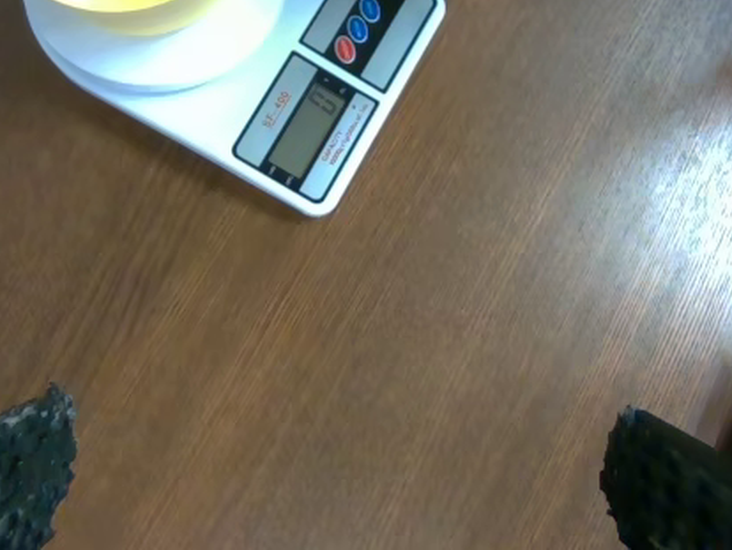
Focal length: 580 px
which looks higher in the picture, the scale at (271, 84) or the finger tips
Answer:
the scale at (271, 84)
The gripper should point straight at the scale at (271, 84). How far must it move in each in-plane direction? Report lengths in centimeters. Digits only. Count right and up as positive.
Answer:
(-4.2, +0.8)
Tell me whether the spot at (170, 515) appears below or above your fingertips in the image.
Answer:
below
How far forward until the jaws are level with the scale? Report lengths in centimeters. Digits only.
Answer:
24.4
